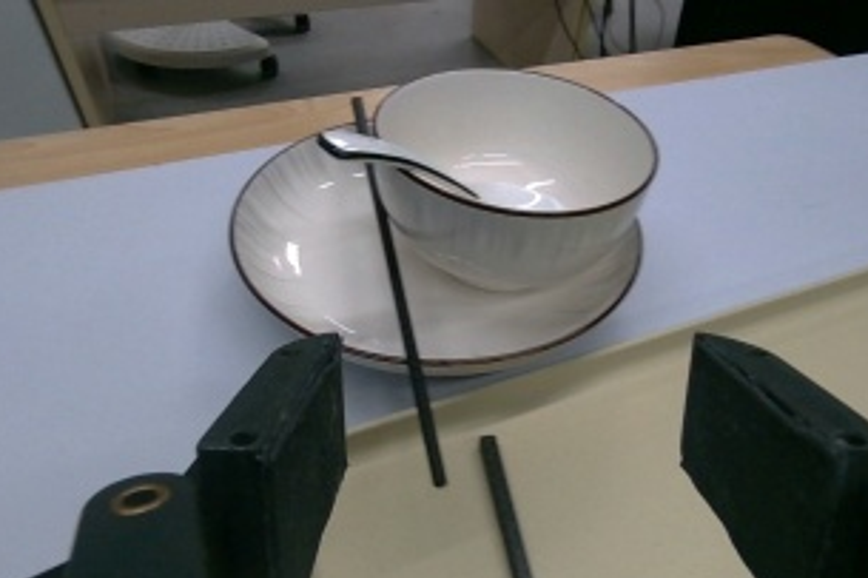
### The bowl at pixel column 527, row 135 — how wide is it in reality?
10.8 centimeters

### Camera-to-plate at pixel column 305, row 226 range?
29.8 centimeters

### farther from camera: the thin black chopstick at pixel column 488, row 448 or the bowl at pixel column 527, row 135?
The bowl

